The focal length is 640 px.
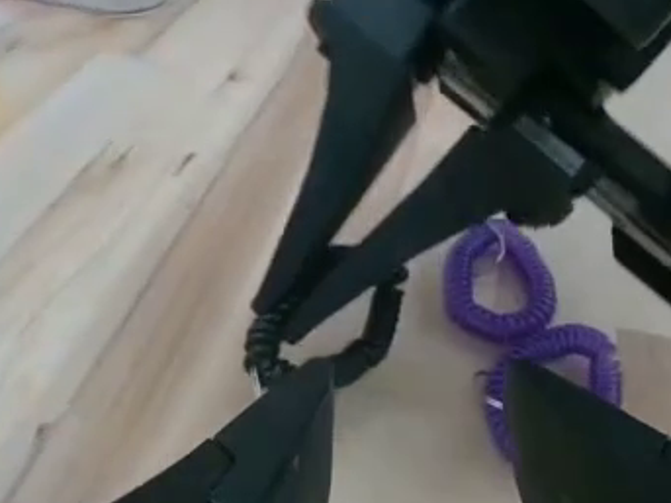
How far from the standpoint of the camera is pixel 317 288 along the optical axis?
0.534ft

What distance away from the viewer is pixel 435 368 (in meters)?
0.20

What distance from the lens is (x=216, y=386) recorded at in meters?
0.20

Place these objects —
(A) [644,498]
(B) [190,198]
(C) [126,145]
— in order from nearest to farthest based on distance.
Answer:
(A) [644,498], (B) [190,198], (C) [126,145]

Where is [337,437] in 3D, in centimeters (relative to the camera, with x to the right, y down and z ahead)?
(0.1, 5.5, 18.4)

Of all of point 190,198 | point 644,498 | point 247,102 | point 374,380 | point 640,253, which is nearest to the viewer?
point 644,498

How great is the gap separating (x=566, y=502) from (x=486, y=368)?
127 mm

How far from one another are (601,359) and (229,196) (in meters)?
0.15

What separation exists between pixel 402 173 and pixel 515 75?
14.3cm

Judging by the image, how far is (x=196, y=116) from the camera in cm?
30.5

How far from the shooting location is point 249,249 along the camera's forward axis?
0.24m

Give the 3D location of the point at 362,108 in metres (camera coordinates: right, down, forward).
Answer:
(0.007, -0.033, 0.151)

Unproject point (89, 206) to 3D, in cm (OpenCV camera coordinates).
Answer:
(-9.6, -1.7, 25.3)

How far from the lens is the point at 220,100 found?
316 millimetres

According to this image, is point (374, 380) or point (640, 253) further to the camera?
point (374, 380)

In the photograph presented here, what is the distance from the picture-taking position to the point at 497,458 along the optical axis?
0.591 ft

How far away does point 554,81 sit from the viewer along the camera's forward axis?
141 mm

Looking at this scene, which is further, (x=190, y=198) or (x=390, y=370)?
(x=190, y=198)

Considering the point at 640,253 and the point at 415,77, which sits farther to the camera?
the point at 640,253

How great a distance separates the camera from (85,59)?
337mm

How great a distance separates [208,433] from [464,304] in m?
0.09

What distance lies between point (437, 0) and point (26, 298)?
0.16 metres

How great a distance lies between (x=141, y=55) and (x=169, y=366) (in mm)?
207
